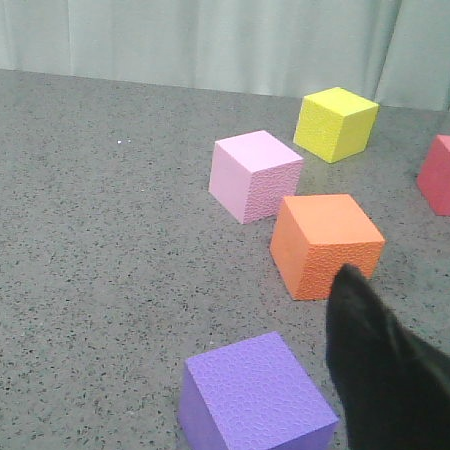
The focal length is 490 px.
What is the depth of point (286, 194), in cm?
47.4
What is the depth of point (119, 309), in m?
0.375
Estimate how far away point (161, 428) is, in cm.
30.1
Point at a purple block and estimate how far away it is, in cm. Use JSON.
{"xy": [257, 422], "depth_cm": 24.4}
